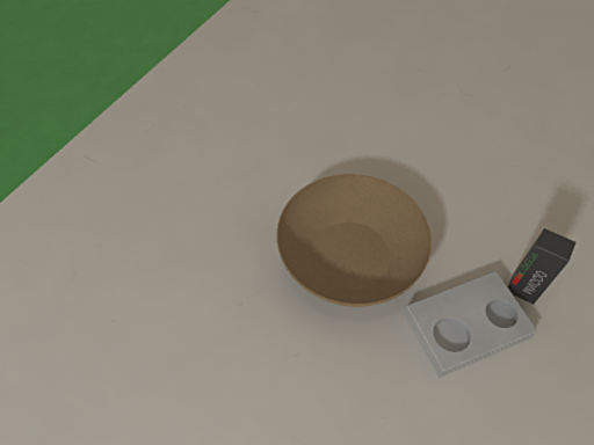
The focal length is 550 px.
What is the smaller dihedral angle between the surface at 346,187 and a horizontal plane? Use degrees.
57

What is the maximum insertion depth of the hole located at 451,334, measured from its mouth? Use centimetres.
1.1

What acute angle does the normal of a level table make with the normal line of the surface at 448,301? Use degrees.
0

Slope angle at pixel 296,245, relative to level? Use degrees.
41

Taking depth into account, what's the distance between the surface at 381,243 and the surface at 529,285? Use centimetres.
14.5

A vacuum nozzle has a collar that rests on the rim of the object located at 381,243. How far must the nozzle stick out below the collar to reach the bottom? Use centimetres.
3.9

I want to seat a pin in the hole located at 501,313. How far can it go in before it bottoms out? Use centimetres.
1.3

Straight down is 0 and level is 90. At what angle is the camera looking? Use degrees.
34

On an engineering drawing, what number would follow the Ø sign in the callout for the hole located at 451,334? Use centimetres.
3.3

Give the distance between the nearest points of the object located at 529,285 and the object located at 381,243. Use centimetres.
8.1

